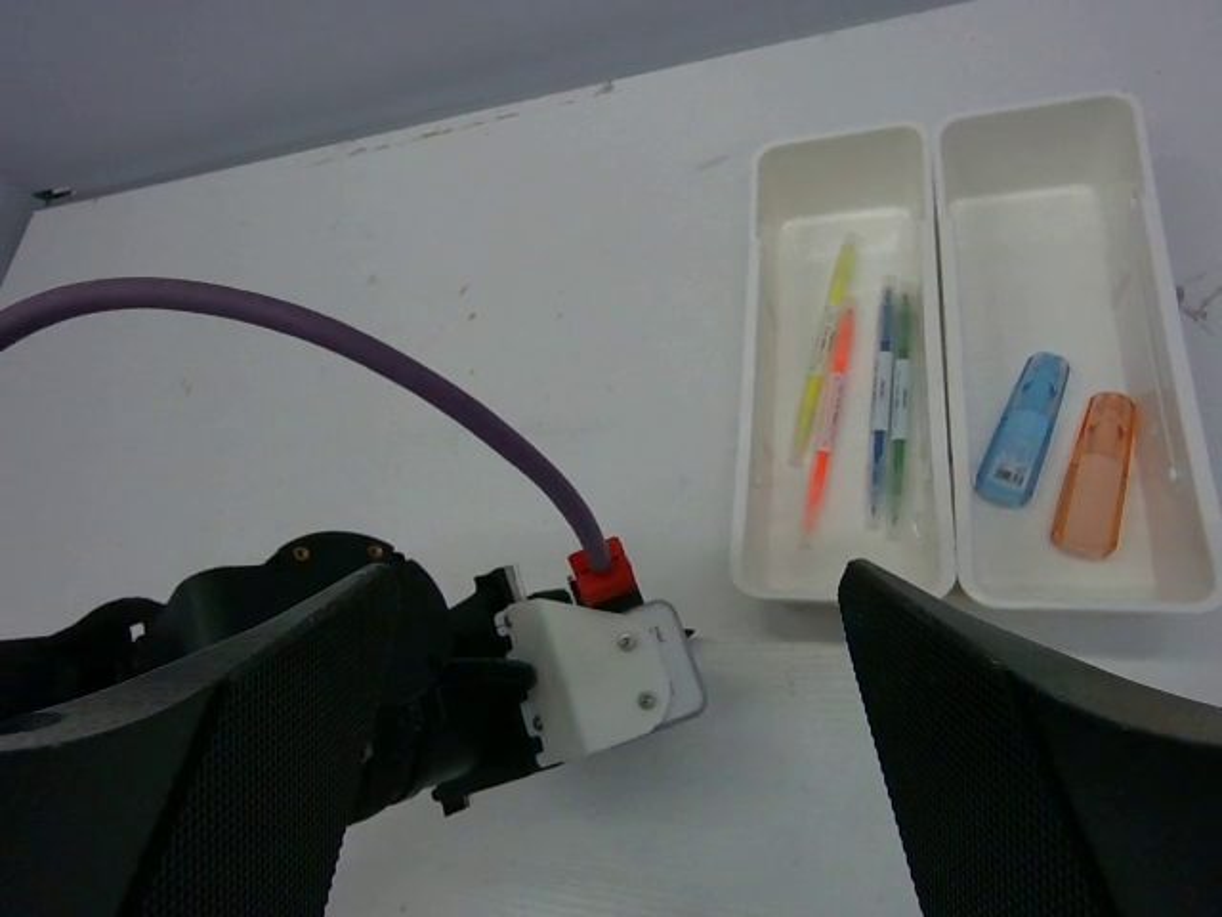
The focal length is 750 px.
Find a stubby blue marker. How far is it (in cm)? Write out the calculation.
Pixel: (1024, 428)
Opposite edges: (999, 420), (1051, 438)
Apparent span = √((1051 − 999)² + (438 − 420)²) = 55 px
True span ≈ 2.6 cm
Depth = focal length × true span / apparent span = 750 × 2.6 / 55 = 35.5 cm
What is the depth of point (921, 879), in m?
0.113
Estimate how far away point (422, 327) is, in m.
0.554
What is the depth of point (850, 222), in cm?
46.8
